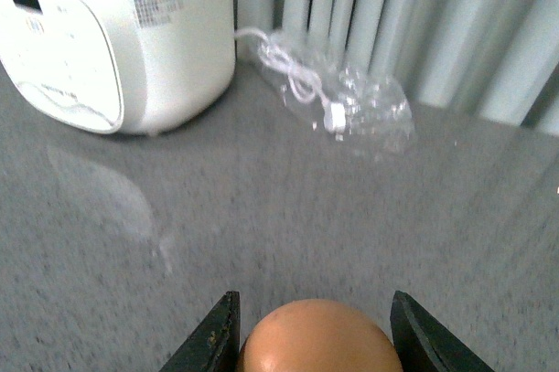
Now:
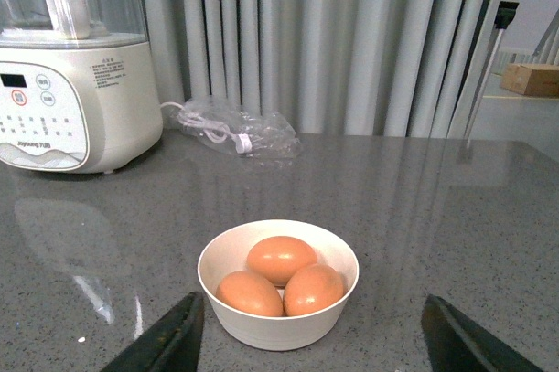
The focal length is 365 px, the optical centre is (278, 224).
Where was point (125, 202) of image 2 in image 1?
[159, 196]
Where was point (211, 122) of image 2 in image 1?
[300, 68]
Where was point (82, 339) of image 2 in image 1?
out of view
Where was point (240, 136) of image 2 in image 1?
[332, 107]
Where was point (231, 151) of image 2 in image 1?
[316, 122]
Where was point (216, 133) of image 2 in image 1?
[303, 86]
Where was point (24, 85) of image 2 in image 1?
[40, 12]
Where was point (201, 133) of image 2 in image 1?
[284, 85]
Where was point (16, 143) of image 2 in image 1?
[39, 84]
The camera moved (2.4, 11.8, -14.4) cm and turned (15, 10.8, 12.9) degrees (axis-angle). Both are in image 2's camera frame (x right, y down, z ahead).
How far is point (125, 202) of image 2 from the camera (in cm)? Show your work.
Match in image 1: (159, 196)
Lens distortion: small
With the camera's turn undone = (159, 196) rotated by (-15, -10.8, -12.9) degrees = (81, 333)
Parallax in y = 333 − 202 = 131 px
Pixels from centre = 333 − 224 = 109 px
Depth = (focal length × move down − pixels from centre × move ahead) ÷ parallax = (365 × 11.8 − 109 × (-14.4)) ÷ 131 = (4307 − (-1569.6)) ÷ 131 = 5876.6 ÷ 131 = 44.9 cm
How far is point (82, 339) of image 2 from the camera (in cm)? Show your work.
Match in image 1: out of view, so can't triangulate
Estimated depth ≈ 26.5 cm
